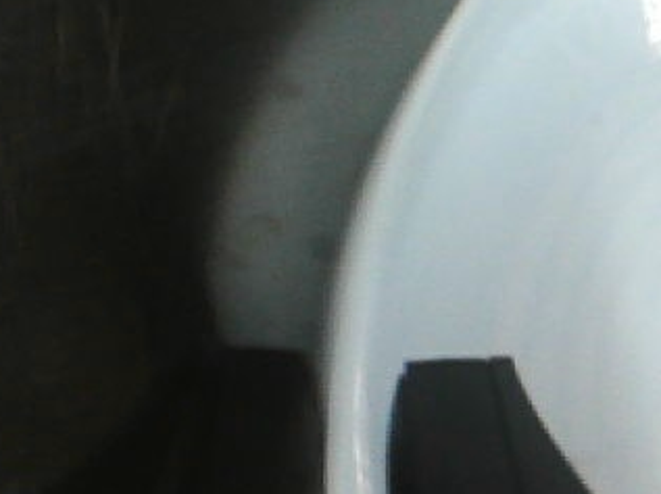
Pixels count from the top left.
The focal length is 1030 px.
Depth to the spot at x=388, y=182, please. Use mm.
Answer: Estimated at 135 mm.
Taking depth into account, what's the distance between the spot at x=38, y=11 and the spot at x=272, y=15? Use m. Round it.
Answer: ~0.03 m
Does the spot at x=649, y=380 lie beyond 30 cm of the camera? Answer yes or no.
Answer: No
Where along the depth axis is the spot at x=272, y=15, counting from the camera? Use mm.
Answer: 125 mm.
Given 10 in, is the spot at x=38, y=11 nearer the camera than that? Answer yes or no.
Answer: Yes
